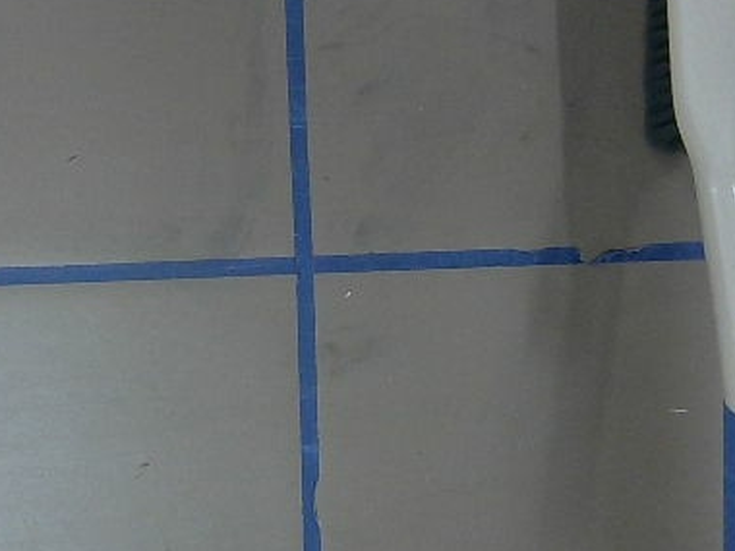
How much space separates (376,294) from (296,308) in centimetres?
4.5

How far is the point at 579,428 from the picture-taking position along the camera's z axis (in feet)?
1.687

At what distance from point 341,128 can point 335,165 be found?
20 mm

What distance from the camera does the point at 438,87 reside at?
0.498 metres

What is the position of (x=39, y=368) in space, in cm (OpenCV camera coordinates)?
(-18.4, 5.2, 48.9)

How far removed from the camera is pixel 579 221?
50.8 cm

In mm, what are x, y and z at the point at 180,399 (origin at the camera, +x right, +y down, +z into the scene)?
(-105, 70, 496)

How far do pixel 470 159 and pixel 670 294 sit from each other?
0.443 feet

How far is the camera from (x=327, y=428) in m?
0.503

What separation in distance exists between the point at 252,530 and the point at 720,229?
11.57 inches

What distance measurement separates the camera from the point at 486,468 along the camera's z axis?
0.511m

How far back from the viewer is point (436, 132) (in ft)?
1.637

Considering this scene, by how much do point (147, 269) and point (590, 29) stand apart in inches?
10.95

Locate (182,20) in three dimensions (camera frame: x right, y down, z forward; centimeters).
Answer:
(-10.1, -14.0, 48.4)

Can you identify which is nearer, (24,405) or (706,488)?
(24,405)

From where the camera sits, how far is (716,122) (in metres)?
0.453

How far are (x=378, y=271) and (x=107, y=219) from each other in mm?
153

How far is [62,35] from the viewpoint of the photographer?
0.480m

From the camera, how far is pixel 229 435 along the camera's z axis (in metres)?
0.499
